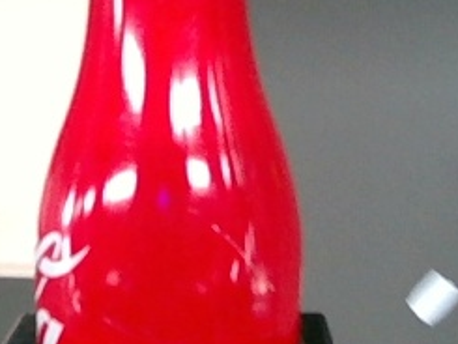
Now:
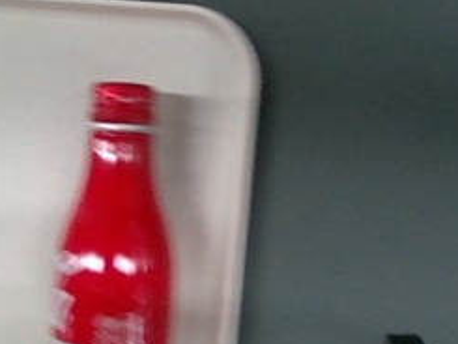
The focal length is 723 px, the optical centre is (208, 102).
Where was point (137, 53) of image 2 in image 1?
out of view
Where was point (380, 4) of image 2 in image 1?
out of view
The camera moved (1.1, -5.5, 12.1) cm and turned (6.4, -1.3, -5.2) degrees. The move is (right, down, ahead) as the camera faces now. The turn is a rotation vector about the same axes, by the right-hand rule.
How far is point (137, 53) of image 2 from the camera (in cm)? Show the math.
Match in image 1: out of view, so can't triangulate
Estimated depth: about 35.4 cm
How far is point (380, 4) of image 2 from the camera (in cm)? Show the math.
Match in image 1: out of view, so can't triangulate
Estimated depth: about 34.8 cm
